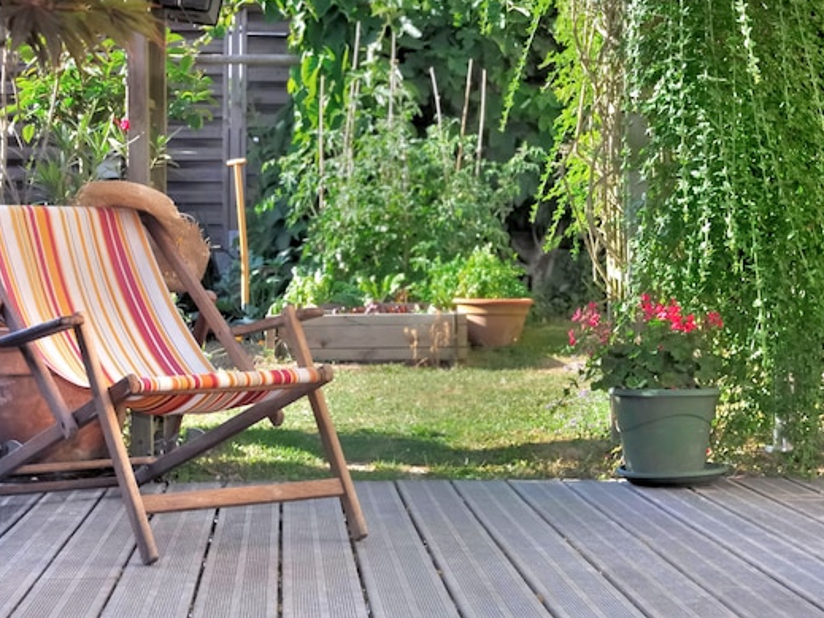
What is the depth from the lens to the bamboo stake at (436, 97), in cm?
728.3
